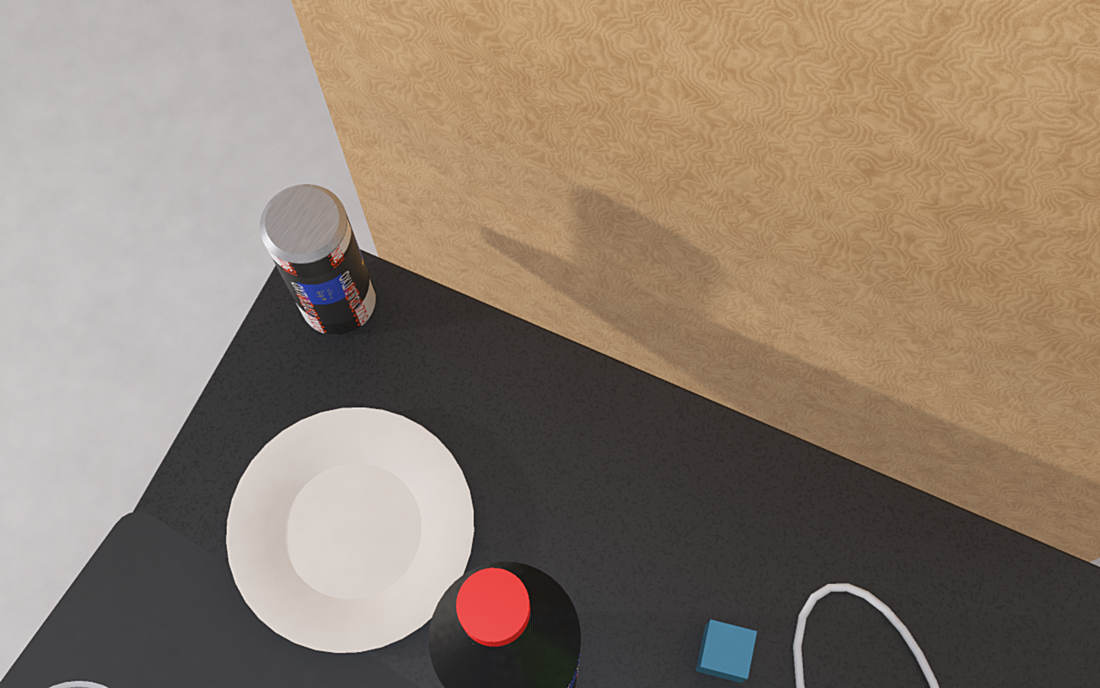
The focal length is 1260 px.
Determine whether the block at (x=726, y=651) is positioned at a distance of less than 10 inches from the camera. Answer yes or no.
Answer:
no
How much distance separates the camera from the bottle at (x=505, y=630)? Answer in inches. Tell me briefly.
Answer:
Around 20.2 inches.
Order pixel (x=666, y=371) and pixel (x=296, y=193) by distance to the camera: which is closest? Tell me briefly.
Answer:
Looks like pixel (x=296, y=193).
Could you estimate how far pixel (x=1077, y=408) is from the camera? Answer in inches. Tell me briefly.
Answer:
Depth: 31.8 inches.
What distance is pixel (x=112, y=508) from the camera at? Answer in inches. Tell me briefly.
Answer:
Estimated at 61.1 inches.
